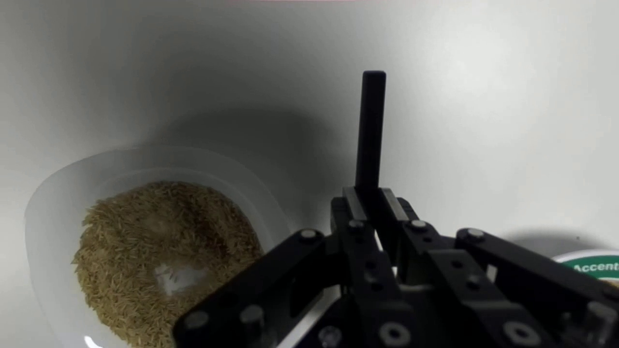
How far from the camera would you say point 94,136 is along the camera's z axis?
11.11 inches

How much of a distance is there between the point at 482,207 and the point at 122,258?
0.295 meters

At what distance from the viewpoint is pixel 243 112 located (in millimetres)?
271

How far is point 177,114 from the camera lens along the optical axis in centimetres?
27.4

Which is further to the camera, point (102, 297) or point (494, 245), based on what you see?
point (102, 297)

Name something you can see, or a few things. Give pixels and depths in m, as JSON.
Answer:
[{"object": "brownish sugar", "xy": [126, 252], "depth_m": 0.293}, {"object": "dark spoon", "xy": [372, 126], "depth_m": 0.159}, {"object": "pale dish", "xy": [53, 241], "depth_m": 0.286}]

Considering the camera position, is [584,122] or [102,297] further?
[102,297]

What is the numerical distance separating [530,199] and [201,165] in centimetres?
25.7

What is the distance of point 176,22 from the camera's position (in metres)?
0.257

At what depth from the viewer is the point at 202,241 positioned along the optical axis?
29.1 centimetres

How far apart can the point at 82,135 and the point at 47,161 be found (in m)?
0.039

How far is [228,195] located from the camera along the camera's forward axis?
274 mm

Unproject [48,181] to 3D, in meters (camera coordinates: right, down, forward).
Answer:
(-0.211, 0.006, 0.284)

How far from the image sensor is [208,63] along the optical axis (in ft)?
0.864

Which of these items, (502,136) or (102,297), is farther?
(102,297)

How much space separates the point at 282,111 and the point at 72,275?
0.224 m

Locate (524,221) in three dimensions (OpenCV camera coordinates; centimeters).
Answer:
(17.1, 3.7, 28.0)

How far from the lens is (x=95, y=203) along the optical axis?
0.285 m
